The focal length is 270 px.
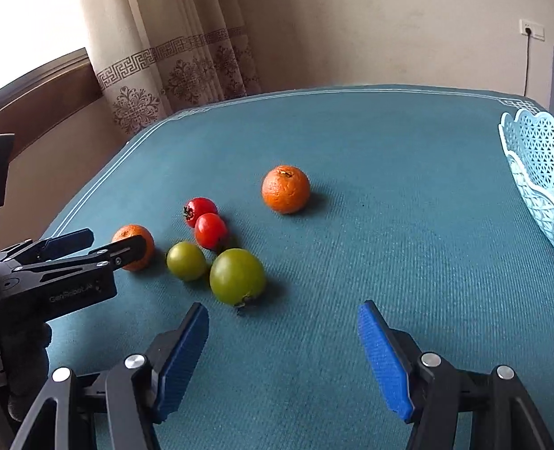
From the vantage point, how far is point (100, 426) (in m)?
0.115

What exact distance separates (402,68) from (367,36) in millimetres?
239

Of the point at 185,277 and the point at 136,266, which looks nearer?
the point at 185,277

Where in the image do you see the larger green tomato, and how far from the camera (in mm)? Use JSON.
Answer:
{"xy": [236, 276], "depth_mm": 154}

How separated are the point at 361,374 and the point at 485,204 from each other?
0.558 ft

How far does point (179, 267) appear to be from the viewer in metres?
0.179

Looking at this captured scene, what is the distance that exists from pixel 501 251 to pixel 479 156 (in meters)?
0.134

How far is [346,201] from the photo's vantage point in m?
0.218

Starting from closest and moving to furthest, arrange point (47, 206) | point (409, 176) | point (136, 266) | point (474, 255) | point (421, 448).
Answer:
1. point (421, 448)
2. point (474, 255)
3. point (136, 266)
4. point (409, 176)
5. point (47, 206)

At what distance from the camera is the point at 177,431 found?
0.376ft

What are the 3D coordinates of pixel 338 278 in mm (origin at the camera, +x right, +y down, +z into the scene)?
(39, 34, 169)

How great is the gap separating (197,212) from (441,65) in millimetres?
1438

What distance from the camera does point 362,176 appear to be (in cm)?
23.7

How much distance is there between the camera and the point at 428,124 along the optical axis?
29.0cm

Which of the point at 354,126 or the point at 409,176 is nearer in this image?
the point at 409,176

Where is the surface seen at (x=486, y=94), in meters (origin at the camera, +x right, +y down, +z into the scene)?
(0.378, -0.245, 0.349)

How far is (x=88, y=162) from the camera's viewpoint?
0.565m

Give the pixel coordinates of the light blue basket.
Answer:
(552, 177)

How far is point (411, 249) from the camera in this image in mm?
170
